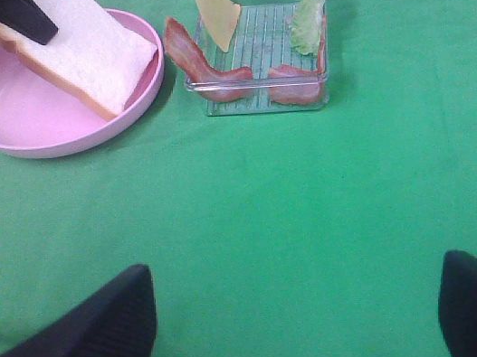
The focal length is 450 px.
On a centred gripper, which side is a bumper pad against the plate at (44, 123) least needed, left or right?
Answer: right
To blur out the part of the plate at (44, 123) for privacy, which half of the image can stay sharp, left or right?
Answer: right
